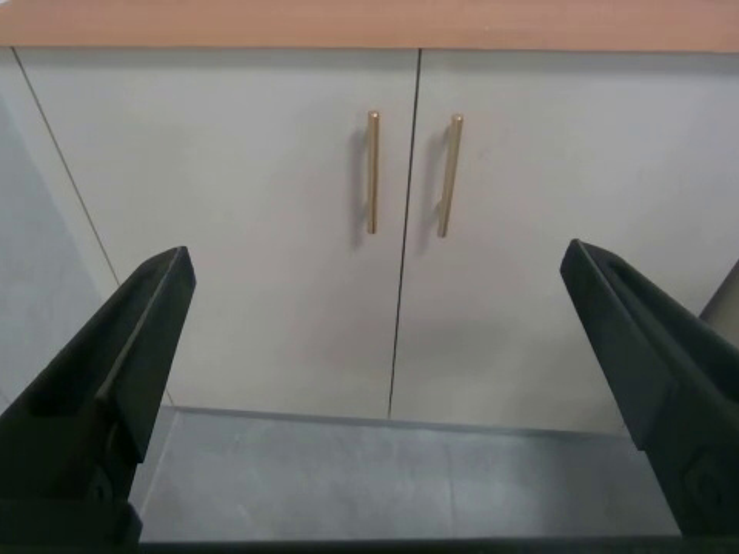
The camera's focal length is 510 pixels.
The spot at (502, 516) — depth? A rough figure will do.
870mm
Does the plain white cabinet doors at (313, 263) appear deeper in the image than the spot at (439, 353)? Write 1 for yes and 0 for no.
0
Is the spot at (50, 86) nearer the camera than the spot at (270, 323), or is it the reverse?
the spot at (50, 86)
